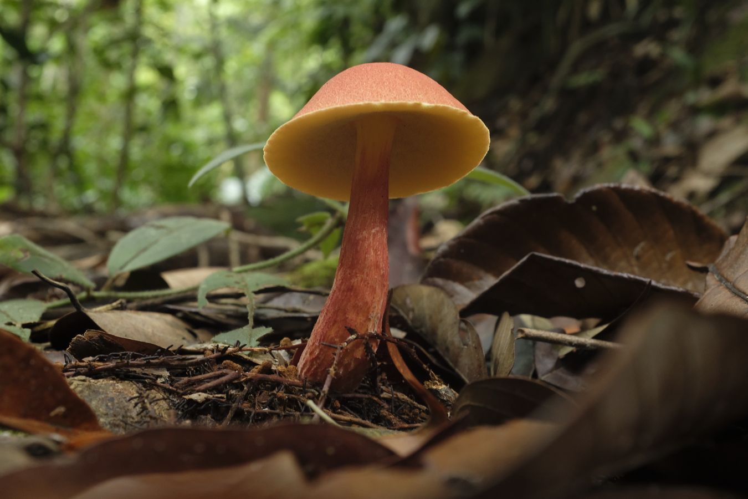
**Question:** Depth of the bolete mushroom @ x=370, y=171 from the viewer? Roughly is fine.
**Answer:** Close to 21 centimetres.

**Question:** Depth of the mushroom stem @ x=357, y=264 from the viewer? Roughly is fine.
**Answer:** Close to 20 centimetres.

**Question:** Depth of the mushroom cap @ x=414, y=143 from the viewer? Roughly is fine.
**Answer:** Close to 22 centimetres.

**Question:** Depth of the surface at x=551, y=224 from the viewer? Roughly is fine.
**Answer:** Close to 23 centimetres.

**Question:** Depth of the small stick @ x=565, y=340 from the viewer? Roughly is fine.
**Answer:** Close to 18 centimetres.

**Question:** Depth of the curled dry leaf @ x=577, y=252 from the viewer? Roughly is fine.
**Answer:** Close to 23 centimetres.

